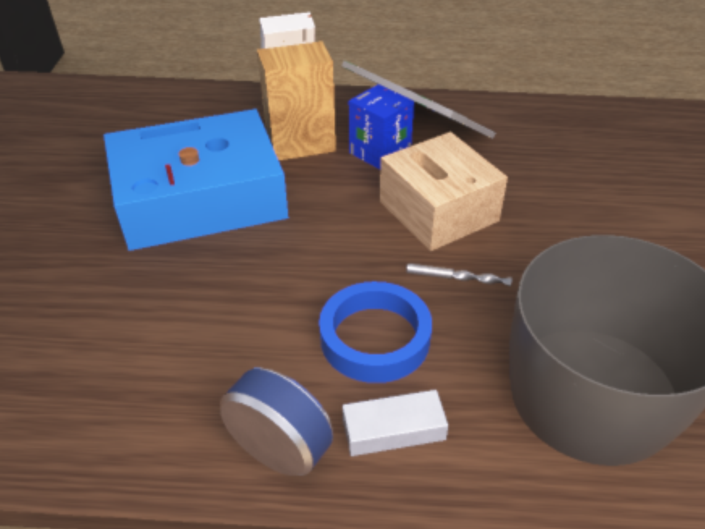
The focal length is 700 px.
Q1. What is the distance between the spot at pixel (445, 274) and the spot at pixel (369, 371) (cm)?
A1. 15 cm.

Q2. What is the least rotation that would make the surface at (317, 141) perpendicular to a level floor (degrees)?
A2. 0°.

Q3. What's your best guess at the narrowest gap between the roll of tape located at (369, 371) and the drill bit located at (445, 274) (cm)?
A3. 4 cm.

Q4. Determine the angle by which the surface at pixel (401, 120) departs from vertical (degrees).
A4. 1°.

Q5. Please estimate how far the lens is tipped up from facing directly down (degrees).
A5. 47°.

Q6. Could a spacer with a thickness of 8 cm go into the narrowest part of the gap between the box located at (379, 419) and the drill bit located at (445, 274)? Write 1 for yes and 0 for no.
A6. 1

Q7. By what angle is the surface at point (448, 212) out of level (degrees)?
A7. 90°.

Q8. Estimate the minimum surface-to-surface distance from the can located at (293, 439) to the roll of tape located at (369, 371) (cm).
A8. 7 cm.

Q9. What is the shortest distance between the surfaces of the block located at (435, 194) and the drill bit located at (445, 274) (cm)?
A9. 3 cm.

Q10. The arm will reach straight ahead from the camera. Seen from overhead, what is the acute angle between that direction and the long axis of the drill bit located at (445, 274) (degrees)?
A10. 78°.

